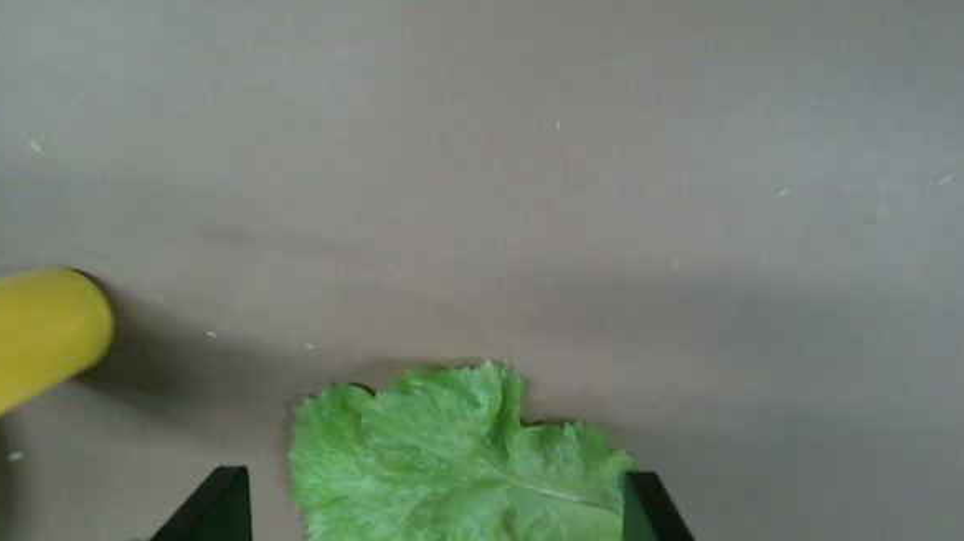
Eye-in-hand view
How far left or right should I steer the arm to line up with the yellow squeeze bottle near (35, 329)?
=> Left 0.151 metres.
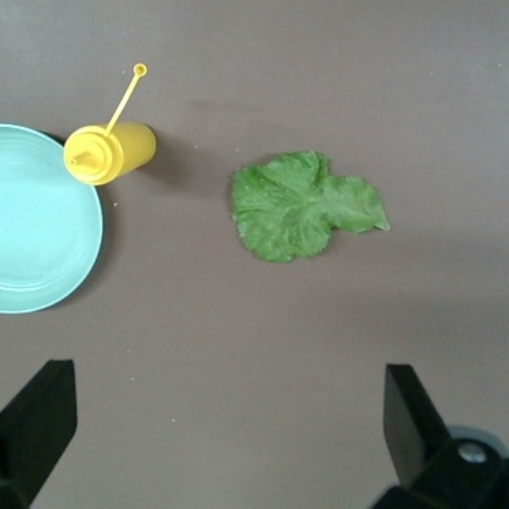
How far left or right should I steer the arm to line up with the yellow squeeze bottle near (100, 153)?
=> Left 0.116 metres.
